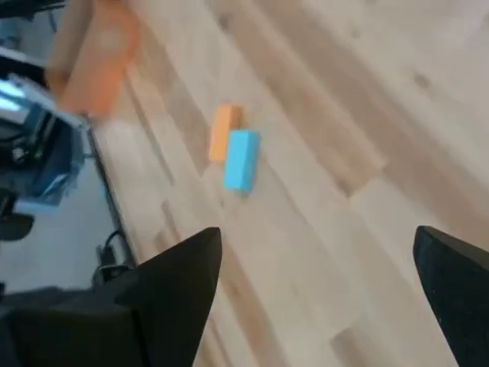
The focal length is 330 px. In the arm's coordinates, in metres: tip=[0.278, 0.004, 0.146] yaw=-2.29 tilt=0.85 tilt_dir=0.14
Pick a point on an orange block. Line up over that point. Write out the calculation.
Orange block: at (228, 112)
Where the gripper would land: (449, 239)
Error right in the image ≈ -0.201 m
Error up in the image ≈ 0.131 m
Image right, in the arm's axes = (cos(yaw), sin(yaw)) = (cos(-2.29), sin(-2.29)) = (-0.659, -0.752)
Image up, in the arm's axes = (-sin(yaw), cos(yaw)) = (0.752, -0.659)
Move = error right * image right + error up * image up = -0.201 * (-0.659, -0.752) + 0.131 * (0.752, -0.659) = (0.231, 0.065) m
Target = tip + move = (0.278, 0.004) + (0.231, 0.065) = (0.509, 0.069) m
Distance to move = sqrt(0.231^2 + 0.065^2) = 0.240 m
Lined up before the move (within 0.02 m)? 0.240 >= 0.02, so no
